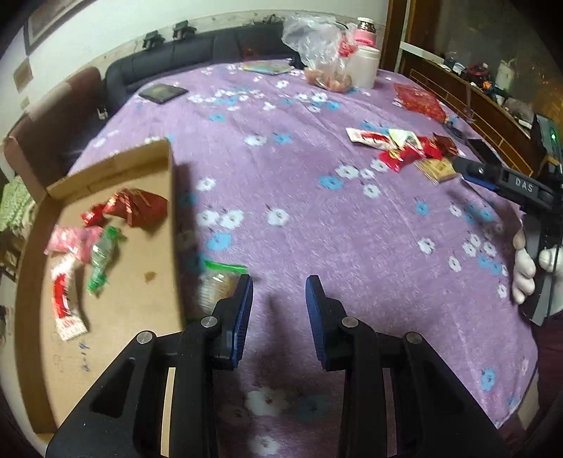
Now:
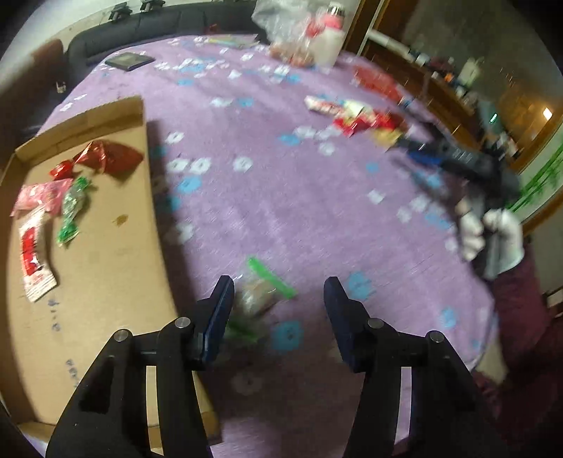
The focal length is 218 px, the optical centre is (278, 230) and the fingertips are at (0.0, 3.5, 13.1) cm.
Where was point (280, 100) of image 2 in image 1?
[319, 133]
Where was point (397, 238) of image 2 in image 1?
[444, 293]
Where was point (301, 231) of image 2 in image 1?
[340, 294]
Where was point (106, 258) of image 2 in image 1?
[135, 313]
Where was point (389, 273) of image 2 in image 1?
[433, 337]
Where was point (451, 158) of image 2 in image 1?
[511, 187]
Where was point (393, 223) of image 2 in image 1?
[442, 275]
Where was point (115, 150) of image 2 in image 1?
[140, 202]
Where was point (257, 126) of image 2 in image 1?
[295, 166]
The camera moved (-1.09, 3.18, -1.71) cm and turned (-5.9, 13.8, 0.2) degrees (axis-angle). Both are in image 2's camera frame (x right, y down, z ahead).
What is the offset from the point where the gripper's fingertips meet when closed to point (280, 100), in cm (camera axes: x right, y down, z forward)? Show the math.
In image 1: (319, 133)
Lens distortion: too large to triangulate
Depth by eye ≈ 27.3 cm
Right of the camera ≈ 0.2 cm
Down from the camera ≈ -18.7 cm
From the fingertips = (right, down, depth) − fingertips = (0.2, -18.7, 27.3) − (0.0, 3.5, 13.1) = (0.2, -22.2, 14.2) cm
Between the fingers? no
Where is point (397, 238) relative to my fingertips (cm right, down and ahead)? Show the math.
In image 1: (444, 293)
Lens distortion: too large to triangulate
Depth by eye ≈ 19.8 cm
Right of the camera ≈ 12.1 cm
Down from the camera ≈ 0.8 cm
From the fingertips = (right, down, depth) − fingertips = (12.1, 0.8, 19.8) − (0.0, 3.5, 13.1) = (12.1, -2.7, 6.7) cm
Between the fingers? no
